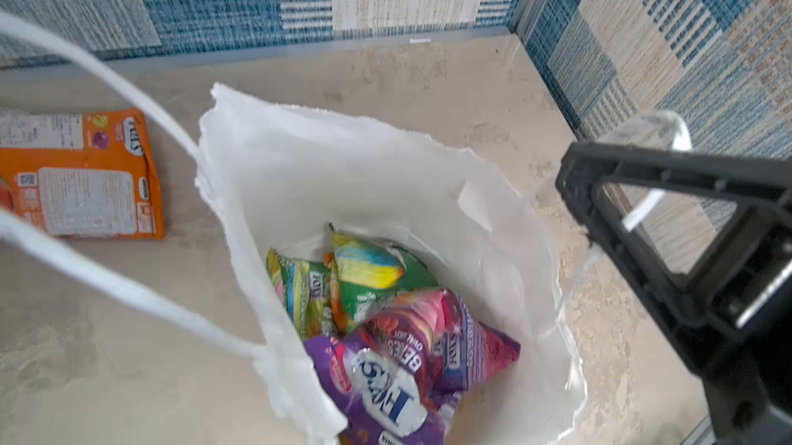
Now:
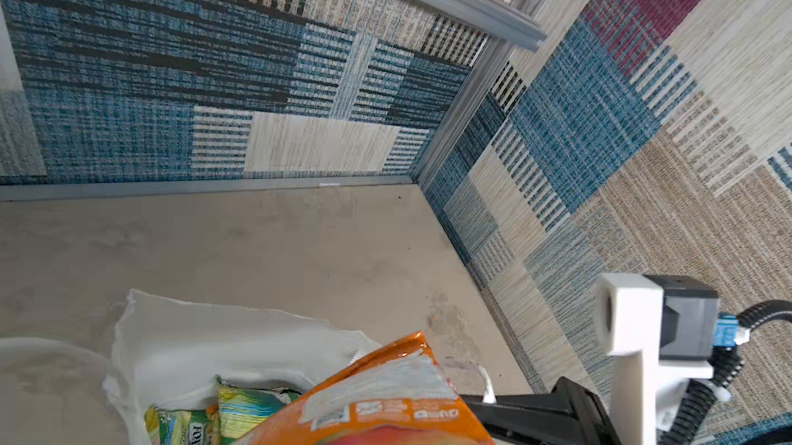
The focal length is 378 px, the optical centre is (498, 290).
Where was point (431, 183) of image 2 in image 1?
[532, 32]
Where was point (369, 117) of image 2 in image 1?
out of view
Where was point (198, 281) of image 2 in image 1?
hidden
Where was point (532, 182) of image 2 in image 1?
out of view
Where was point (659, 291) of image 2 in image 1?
moved
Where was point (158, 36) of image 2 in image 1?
out of view
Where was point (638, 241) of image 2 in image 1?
out of view
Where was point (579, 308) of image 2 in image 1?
hidden
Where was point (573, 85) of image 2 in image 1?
out of view
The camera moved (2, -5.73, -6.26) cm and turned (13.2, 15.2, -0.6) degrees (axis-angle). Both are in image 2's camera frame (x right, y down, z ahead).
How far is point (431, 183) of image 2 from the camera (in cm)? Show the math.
Same point in image 1: (532, 32)
Lens distortion: small, but non-square pixels can throw off triangulation
Depth ≈ 87.6 cm
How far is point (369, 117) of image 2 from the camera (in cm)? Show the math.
Same point in image 1: out of view, so can't triangulate
Depth ≈ 66.4 cm
